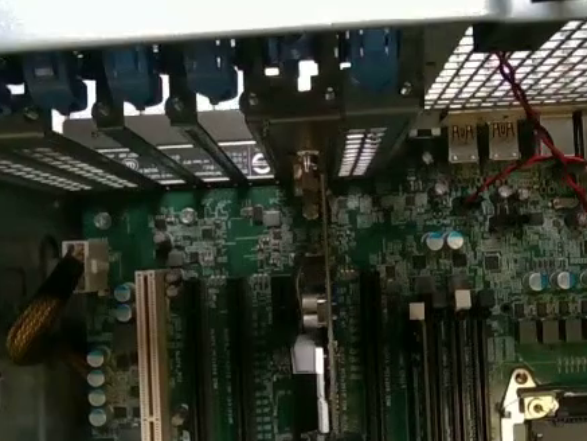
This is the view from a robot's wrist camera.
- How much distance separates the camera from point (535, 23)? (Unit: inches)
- 4.1 inches
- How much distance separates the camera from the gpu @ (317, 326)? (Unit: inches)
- 7.4 inches
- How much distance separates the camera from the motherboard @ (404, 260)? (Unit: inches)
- 9.8 inches
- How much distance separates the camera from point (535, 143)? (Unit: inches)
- 9.0 inches
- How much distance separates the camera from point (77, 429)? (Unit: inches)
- 9.6 inches
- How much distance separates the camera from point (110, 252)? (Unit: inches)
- 10.0 inches
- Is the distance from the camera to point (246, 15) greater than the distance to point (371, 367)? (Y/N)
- N
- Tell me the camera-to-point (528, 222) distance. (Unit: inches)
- 9.4 inches
